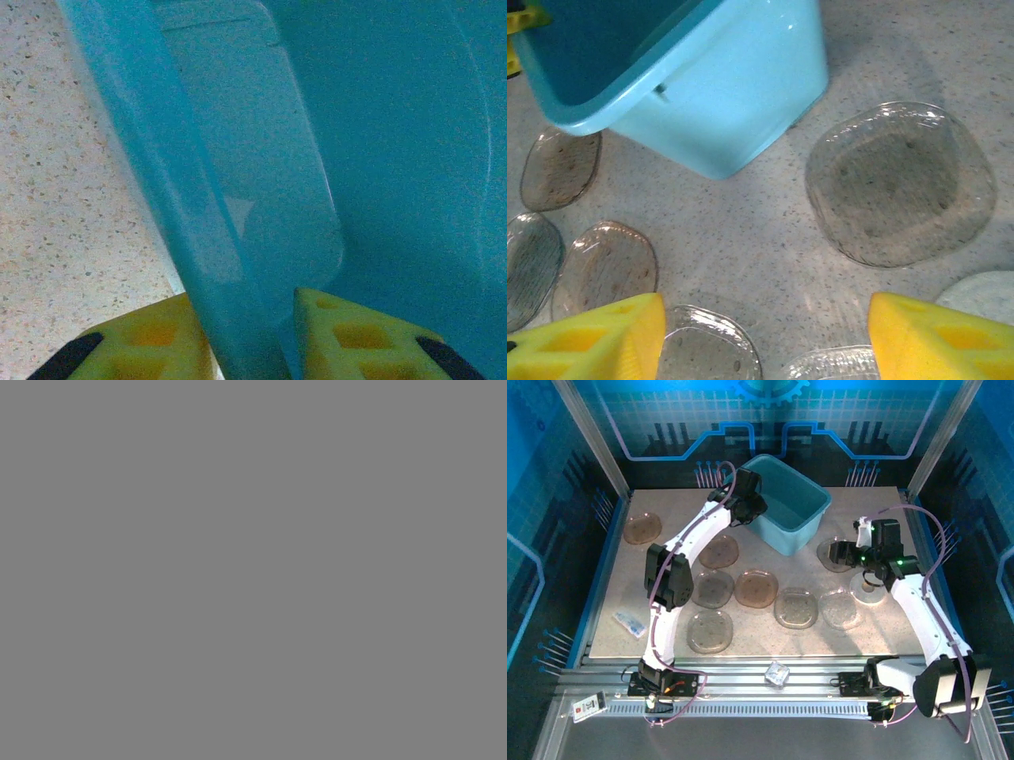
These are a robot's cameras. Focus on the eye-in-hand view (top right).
Relative to the jaws, the side-to-side position of the plate at (899, 185) is twelve centimetres to the right.
In the pointing direction, the distance still to close between the jaws and the plate at (899, 185) is nineteen centimetres.
